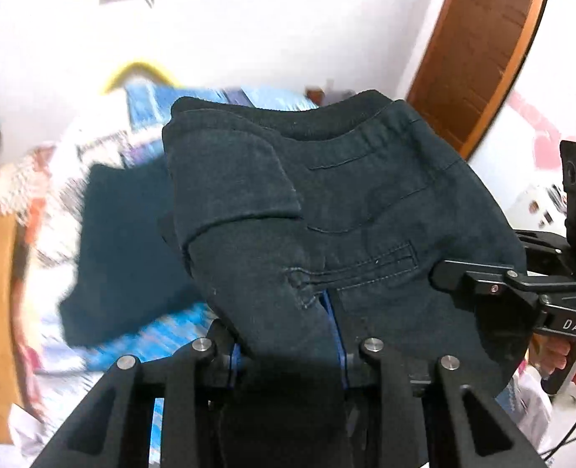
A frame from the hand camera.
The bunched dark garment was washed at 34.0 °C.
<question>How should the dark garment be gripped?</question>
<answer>Gently, without snagging the fabric.</answer>
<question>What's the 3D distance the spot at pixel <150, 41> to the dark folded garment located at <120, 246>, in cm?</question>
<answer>roughly 114.1cm</answer>
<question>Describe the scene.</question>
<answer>Black gripper fingers reach in from the bottom and right, around a bunched dark garment that fills much of the view. Another dark piece of fabric lies flat behind it on a blue and white patterned surface. The background is blurry, with a pale wall and something brown at the upper right.</answer>
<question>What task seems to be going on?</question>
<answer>A dark garment is being handled with grippers, perhaps to fold it.</answer>
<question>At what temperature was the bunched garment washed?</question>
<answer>34.0 °C</answer>
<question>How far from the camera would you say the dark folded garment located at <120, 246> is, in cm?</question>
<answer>I'd estimate 33.5cm.</answer>
